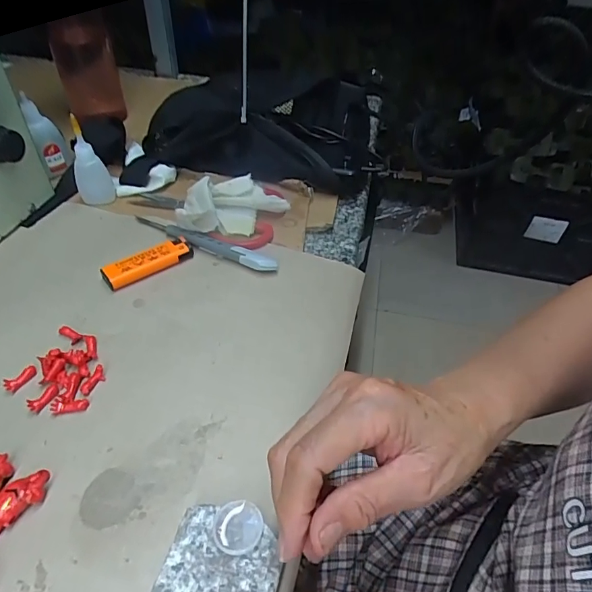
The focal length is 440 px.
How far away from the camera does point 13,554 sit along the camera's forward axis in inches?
9.61

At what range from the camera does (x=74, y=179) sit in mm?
462

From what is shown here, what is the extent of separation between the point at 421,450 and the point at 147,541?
16.7 cm

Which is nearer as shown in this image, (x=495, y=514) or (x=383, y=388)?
(x=383, y=388)

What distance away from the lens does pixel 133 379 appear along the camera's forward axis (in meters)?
0.326

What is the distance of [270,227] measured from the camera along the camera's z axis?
449mm

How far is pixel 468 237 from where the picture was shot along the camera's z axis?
152.2 centimetres

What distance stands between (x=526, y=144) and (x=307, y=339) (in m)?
1.359

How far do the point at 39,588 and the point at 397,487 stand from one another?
0.653ft

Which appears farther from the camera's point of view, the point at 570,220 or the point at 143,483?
the point at 570,220

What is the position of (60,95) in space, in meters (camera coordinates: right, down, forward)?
(-0.328, -0.280, 0.611)

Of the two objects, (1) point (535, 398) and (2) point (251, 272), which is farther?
(2) point (251, 272)

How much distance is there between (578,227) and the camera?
4.763ft

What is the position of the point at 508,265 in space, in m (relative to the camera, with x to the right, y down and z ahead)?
(0.769, -0.109, 1.589)

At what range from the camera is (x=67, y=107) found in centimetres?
62.5

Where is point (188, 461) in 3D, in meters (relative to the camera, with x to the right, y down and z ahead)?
(-0.070, 0.108, 0.286)

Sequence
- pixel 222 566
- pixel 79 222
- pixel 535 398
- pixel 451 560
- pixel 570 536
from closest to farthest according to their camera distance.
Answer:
1. pixel 570 536
2. pixel 222 566
3. pixel 535 398
4. pixel 451 560
5. pixel 79 222

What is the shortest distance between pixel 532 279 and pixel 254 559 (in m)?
1.620

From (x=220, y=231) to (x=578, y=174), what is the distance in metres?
1.383

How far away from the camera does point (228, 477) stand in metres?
0.279

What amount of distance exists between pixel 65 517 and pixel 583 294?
0.384 meters

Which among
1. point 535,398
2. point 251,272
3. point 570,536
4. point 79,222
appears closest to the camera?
point 570,536

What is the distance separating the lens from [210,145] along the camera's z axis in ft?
1.670
